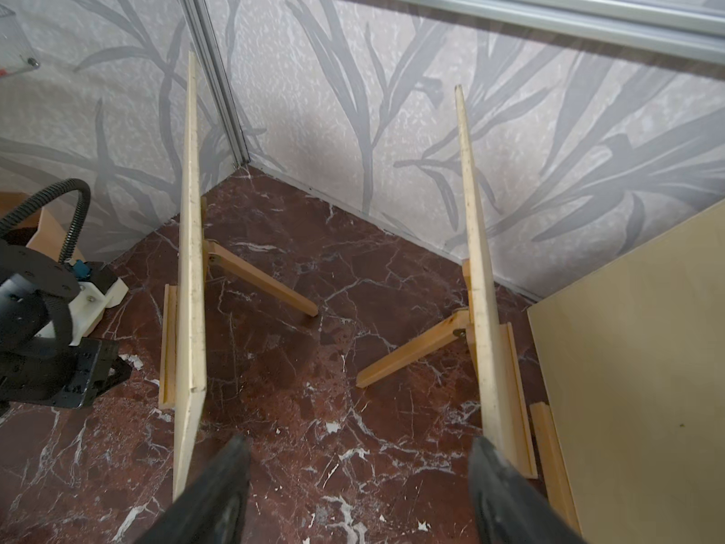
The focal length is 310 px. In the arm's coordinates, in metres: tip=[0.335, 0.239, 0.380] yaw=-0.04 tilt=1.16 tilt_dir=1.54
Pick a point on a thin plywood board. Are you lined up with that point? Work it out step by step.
Thin plywood board: at (669, 338)
Spot straight below the gripper: (362, 521)
Error right in the picture ≈ 0.319 m
Error up in the picture ≈ 0.134 m
Picture right, in the arm's axes = (cos(yaw), sin(yaw)) = (cos(-0.04), sin(-0.04)) = (0.999, -0.040)
Picture up, in the arm's axes = (-sin(yaw), cos(yaw)) = (0.040, 0.999)
Move = error right * picture right + error up * picture up = 0.319 * (0.999, -0.040) + 0.134 * (0.040, 0.999) = (0.324, 0.121) m
Target = tip + move = (0.335, 0.239) + (0.324, 0.121) = (0.659, 0.360) m
Length of the move = sqrt(0.324^2 + 0.121^2) = 0.346 m
Lined up (within 0.02 m)? 0.346 >= 0.02, so no
